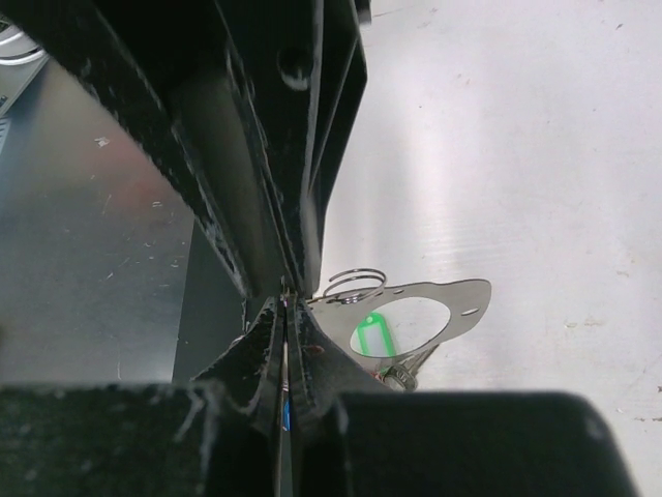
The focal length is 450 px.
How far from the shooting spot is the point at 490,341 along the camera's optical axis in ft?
1.093

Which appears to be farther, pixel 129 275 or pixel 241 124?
pixel 129 275

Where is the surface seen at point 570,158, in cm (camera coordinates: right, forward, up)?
(19.0, 37.3, 7.1)

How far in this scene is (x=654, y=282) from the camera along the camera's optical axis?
1.064ft

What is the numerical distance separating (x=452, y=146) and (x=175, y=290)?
0.941ft

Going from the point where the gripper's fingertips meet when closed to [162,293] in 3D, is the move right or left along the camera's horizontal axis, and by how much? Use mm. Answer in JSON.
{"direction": "left", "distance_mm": 148}

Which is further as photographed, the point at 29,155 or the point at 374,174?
the point at 29,155

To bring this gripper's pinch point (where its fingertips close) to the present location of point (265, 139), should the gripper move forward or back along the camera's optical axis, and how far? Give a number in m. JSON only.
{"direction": "back", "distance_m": 0.048}

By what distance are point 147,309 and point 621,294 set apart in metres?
0.389

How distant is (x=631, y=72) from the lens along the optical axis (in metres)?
0.390

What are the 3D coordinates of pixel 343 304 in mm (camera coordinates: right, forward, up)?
(9, 365, -46)

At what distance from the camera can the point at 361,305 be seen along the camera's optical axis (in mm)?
363

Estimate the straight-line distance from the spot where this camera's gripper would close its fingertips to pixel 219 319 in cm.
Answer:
26.2

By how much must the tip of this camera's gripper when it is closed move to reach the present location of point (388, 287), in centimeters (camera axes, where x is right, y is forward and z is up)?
(5.9, 21.1, -1.2)

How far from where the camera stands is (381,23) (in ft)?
1.585

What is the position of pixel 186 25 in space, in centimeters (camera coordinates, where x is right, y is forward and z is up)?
(-3.0, 9.0, 4.6)

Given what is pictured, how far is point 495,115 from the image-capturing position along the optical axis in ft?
1.331

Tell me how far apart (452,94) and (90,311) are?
0.412m

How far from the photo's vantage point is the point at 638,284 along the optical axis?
0.326 metres

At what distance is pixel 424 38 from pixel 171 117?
42.5 cm

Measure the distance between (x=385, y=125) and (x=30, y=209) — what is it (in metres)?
0.434

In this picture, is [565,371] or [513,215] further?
[513,215]

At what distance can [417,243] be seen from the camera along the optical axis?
0.375m

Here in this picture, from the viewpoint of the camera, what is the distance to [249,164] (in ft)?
0.367

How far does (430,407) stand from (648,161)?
16.01 inches

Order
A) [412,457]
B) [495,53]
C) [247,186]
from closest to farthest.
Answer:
1. [412,457]
2. [247,186]
3. [495,53]

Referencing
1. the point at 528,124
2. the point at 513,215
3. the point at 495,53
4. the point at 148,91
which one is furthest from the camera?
the point at 495,53
